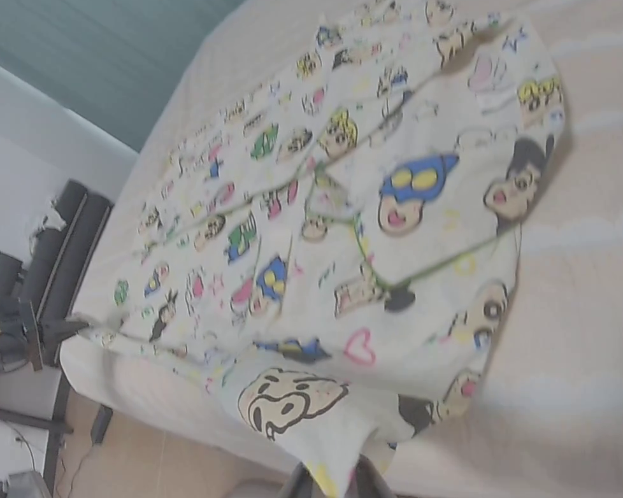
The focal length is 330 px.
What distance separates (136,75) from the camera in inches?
71.60

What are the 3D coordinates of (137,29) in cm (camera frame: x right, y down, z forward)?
(-96.5, -124.0, 155.5)

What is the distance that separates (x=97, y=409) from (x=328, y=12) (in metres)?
1.947

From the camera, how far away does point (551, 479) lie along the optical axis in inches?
4.17

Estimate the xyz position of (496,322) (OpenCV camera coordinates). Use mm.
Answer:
(91, 34, 144)

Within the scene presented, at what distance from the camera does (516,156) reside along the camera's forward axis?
16.1 centimetres

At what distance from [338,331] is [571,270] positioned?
13.6 cm

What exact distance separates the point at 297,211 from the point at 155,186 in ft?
1.529

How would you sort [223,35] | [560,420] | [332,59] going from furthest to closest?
1. [223,35]
2. [332,59]
3. [560,420]

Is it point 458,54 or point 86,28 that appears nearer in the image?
point 458,54

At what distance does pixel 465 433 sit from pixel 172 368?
0.284 m

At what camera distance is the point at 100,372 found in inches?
18.62

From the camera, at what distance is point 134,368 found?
15.15 inches

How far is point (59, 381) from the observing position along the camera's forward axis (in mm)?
1817

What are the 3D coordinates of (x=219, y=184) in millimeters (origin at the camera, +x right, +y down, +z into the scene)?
(-121, -86, 429)

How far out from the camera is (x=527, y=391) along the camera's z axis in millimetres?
127

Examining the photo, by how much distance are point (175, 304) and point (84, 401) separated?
1.929 meters

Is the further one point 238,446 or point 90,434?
point 90,434

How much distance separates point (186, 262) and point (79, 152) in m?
2.311

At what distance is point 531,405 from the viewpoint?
0.404 ft

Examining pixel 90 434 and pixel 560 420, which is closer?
pixel 560 420

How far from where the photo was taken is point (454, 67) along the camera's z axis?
24.1cm

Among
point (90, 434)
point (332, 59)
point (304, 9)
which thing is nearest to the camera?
point (332, 59)
